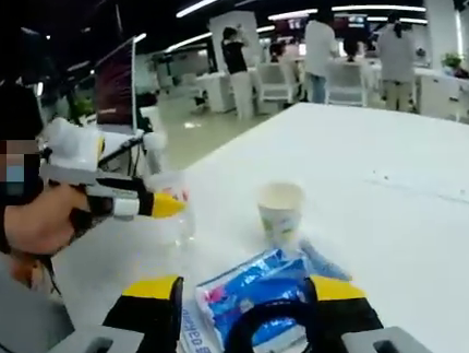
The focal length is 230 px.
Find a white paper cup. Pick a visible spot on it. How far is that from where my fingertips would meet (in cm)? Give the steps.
Where the fingertips would meet: at (257, 262), depth ≈ 12.8 cm
White paper cup: at (281, 199), depth ≈ 32.3 cm
Ahead = object depth - fingertip depth = 32.3 - 12.8 = 19.5 cm
Right of the fingertips ≈ 5.1 cm
Down from the fingertips ≈ -1.2 cm
Distance = √(ahead² + right² + down²) = √(19.5² + 5.1² + (-1.2)²) = 20.2 cm
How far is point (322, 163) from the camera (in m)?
0.55
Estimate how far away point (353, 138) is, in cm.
65.2
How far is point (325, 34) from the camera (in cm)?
232.3
